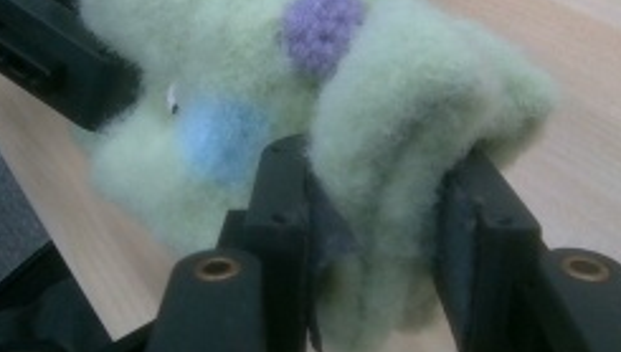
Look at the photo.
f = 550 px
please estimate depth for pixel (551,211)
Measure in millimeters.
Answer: It's 158 mm away.
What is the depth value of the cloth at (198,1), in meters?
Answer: 0.088 m or so.
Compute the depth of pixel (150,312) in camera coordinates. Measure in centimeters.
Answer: Somewhere near 18.7 cm.
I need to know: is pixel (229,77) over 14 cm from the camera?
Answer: No
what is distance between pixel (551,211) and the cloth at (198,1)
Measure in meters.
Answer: About 0.118 m apart.
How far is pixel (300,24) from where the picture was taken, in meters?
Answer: It's about 0.082 m away.
